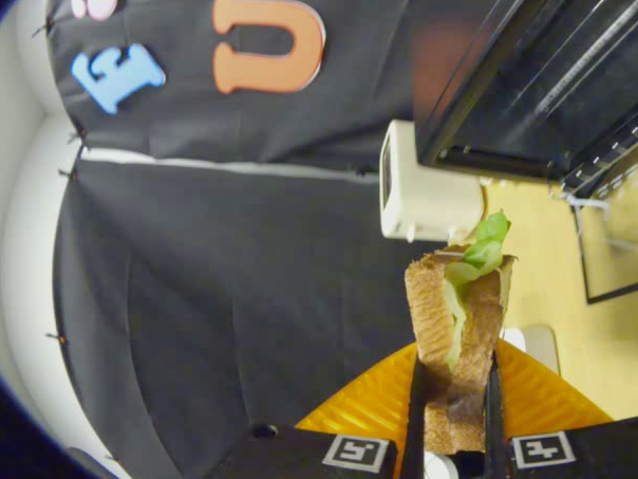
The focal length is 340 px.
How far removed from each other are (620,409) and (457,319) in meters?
0.28

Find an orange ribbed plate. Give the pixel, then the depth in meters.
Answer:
(542, 404), 0.071 meters

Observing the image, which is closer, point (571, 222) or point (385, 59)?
point (571, 222)

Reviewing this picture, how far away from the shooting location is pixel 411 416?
8.4 cm

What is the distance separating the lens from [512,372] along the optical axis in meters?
0.09

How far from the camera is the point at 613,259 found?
0.23 metres

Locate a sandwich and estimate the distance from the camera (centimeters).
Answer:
[458,330], 10.9 centimeters

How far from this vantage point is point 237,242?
98.5cm

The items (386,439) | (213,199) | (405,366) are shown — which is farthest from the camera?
(213,199)

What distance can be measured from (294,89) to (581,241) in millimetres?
715

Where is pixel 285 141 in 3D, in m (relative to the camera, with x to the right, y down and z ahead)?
(-0.107, -0.303, 0.918)

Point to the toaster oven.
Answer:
(603,24)

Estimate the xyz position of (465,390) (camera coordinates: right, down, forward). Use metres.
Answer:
(0.044, 0.062, 0.100)

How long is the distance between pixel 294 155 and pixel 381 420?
37.41 inches

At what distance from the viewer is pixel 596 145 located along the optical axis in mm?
197

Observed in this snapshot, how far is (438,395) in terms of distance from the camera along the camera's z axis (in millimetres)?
105

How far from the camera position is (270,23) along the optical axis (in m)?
0.58

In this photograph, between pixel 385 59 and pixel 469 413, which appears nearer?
pixel 469 413

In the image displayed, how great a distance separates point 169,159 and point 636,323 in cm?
122.1

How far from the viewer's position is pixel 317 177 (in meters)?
1.04

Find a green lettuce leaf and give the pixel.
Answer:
(486, 246)
